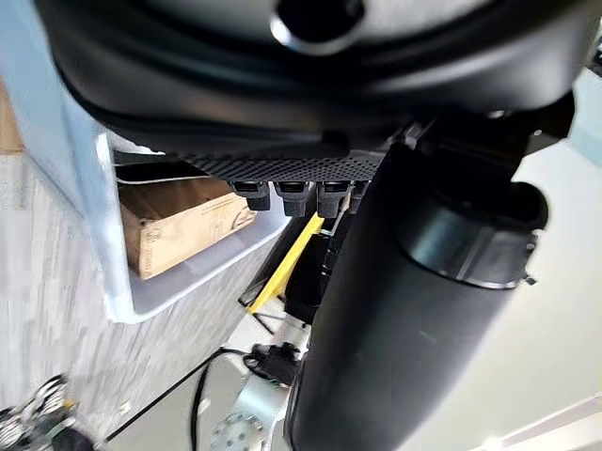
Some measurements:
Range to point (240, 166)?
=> 9.1 centimetres
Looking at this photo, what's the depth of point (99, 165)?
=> 24.6 centimetres
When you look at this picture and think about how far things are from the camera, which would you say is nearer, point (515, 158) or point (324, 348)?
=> point (515, 158)
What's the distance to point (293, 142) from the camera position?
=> 6.0 centimetres
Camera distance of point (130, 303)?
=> 42.1 centimetres
